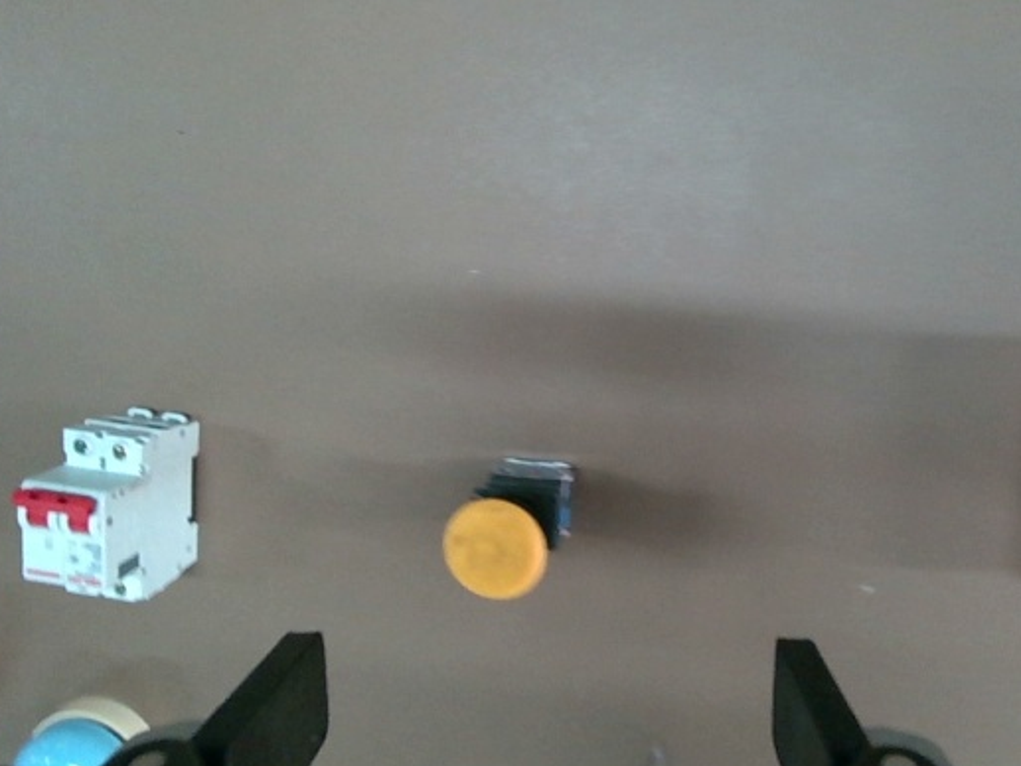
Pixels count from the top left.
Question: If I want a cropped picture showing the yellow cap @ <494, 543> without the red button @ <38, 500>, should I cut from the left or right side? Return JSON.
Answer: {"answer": "left"}

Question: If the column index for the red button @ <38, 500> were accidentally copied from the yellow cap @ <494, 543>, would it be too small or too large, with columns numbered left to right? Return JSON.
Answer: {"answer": "too large"}

